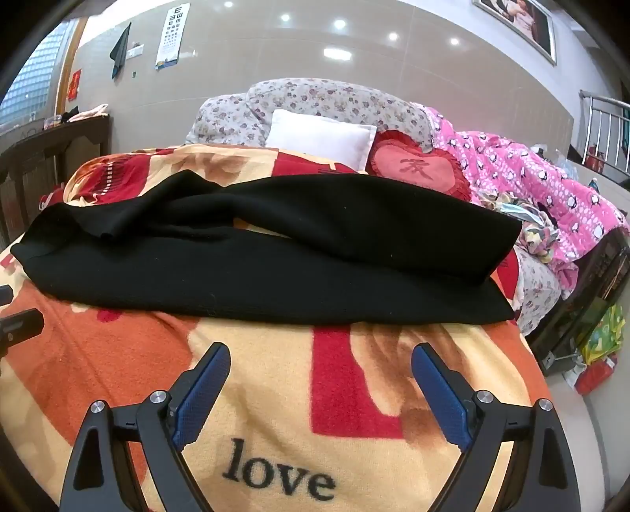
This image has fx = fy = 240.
<question>Where in the image do you see the red heart cushion, and how far from the camera (in millimetres)?</question>
<answer>column 419, row 167, 773mm</answer>
<question>Could you estimate how far the spot at pixel column 162, row 296 is from the camera? Report lengths in millimetres.</question>
<answer>161mm</answer>
<question>Please determine whether the spot at pixel column 253, row 456 is closer to the camera than the spot at pixel column 498, row 170. Write 1 for yes and 0 for no.</question>
<answer>1</answer>
<question>How far into the scene is the white pillow, counting from the camera? Report lengths in millimetres.</question>
<answer>775mm</answer>
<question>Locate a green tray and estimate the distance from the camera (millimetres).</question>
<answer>no green tray in this image</answer>
